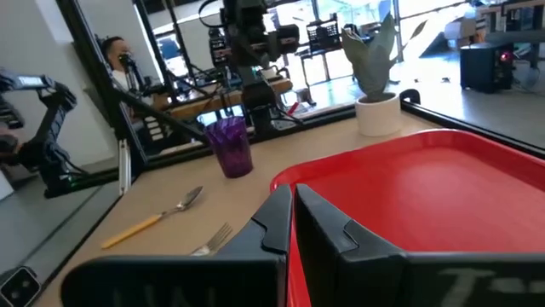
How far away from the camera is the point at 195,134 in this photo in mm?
828

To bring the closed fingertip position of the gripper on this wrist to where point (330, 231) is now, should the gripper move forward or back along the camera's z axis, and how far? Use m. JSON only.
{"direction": "back", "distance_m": 0.040}

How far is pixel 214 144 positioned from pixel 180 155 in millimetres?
317

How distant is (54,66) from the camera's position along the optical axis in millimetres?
3439

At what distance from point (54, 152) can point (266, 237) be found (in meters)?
0.983

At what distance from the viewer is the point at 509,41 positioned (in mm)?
3547

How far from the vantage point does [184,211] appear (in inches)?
21.63

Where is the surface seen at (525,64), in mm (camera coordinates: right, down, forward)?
(3355, -1171, 3612)

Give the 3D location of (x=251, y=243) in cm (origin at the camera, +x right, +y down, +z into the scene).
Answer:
(-0.4, 2.0, 6.3)

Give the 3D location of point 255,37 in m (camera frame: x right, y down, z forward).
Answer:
(-0.028, -0.227, 0.545)

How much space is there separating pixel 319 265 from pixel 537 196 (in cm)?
43.3

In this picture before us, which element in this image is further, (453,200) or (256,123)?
(256,123)

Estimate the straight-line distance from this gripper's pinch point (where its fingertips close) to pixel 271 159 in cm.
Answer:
57.2

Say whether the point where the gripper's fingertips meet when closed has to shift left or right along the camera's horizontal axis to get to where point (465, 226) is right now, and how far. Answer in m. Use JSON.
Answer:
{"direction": "right", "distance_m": 0.229}

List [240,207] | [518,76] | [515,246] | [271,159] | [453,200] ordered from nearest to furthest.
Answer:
1. [515,246]
2. [453,200]
3. [240,207]
4. [271,159]
5. [518,76]

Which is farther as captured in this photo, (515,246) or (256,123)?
(256,123)

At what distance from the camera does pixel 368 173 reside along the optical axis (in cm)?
49.7

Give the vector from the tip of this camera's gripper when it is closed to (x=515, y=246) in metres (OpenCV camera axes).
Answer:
(0.256, 0.082, 0.189)

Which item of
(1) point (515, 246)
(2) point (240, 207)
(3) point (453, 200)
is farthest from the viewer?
(2) point (240, 207)

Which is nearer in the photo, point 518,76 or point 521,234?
point 521,234

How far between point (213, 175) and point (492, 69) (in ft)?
14.113

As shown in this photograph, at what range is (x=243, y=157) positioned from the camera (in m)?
0.623

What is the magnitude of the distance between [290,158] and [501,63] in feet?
14.047

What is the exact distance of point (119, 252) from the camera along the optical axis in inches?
18.25

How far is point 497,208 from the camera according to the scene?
1.153 feet

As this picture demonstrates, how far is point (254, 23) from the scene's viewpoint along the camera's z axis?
0.543m

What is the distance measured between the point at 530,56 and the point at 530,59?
0.032m
